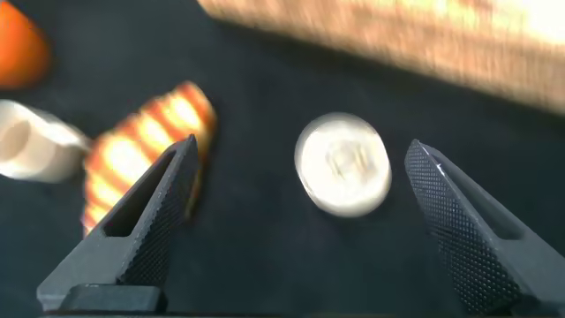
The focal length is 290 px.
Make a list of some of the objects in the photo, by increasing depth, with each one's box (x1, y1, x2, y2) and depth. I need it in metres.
wicker basket: [199, 0, 565, 114], 0.196 m
white round lid: [295, 113, 391, 217], 0.211 m
white cup: [0, 100, 90, 183], 0.227 m
orange ball: [0, 1, 51, 89], 0.258 m

